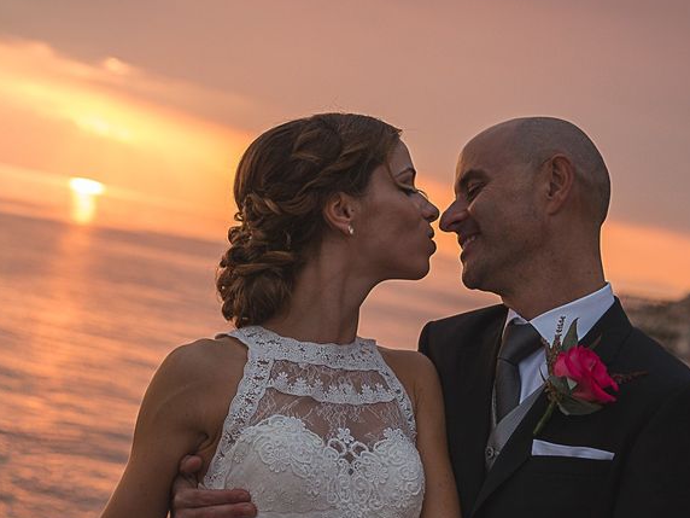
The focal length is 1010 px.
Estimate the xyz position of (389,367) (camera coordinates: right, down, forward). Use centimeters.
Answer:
(16, 39, 363)

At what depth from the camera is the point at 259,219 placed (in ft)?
11.9

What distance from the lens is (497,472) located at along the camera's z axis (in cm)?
320

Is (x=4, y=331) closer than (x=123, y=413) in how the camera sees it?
No

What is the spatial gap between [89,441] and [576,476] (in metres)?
14.9

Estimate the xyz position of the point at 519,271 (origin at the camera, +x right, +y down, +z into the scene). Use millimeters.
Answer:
(635, 44, 3683)

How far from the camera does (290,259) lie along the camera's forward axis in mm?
3560

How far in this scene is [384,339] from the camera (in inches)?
1608

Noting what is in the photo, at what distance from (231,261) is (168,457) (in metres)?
0.81

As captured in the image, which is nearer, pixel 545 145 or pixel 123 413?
pixel 545 145

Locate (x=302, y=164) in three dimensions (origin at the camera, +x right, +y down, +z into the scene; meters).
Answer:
(-0.15, -0.33, 3.55)

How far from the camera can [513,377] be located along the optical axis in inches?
139

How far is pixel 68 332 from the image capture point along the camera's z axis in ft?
93.3

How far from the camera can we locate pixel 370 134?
11.8ft

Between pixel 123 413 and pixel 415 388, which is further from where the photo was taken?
pixel 123 413

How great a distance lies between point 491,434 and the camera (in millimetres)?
3432

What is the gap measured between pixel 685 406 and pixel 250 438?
1.34 m

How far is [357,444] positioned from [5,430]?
15000 millimetres

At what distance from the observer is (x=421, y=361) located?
3744 mm

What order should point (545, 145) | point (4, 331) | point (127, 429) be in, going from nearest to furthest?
1. point (545, 145)
2. point (127, 429)
3. point (4, 331)

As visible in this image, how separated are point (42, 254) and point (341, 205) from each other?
2116 inches

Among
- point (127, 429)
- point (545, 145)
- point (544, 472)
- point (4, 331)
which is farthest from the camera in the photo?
point (4, 331)

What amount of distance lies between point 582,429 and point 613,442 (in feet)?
0.36
